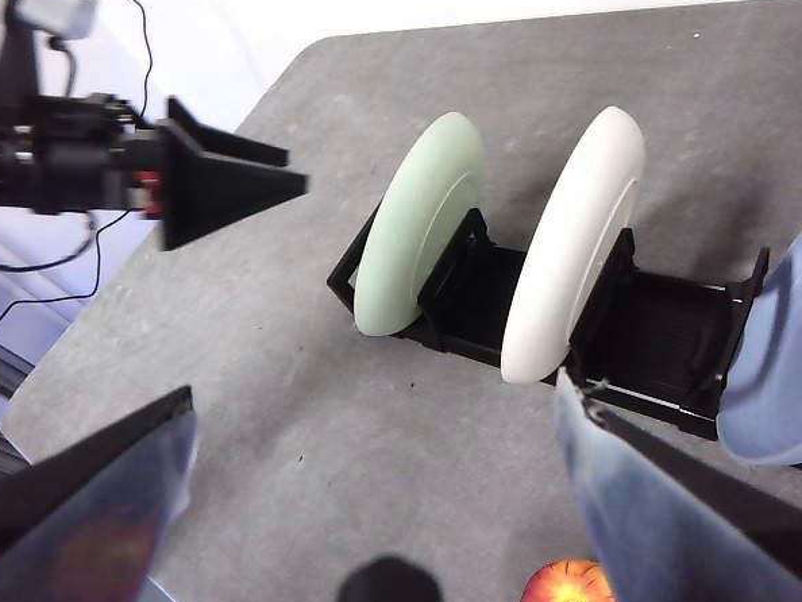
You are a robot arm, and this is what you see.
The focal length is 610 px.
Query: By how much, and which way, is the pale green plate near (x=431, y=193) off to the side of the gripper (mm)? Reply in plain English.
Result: 37 mm to the right, roughly.
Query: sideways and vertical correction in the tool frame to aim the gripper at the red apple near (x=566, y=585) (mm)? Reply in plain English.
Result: Move 107 mm to the right and 216 mm down.
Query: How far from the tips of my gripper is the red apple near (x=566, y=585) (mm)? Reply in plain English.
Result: About 284 mm straight-line.
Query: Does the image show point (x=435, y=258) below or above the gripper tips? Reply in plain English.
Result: Point (x=435, y=258) appears above the gripper tips in the image.
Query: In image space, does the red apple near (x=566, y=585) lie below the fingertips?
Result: Yes.
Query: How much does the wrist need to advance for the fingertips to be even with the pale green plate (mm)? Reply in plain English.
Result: 308 mm more.
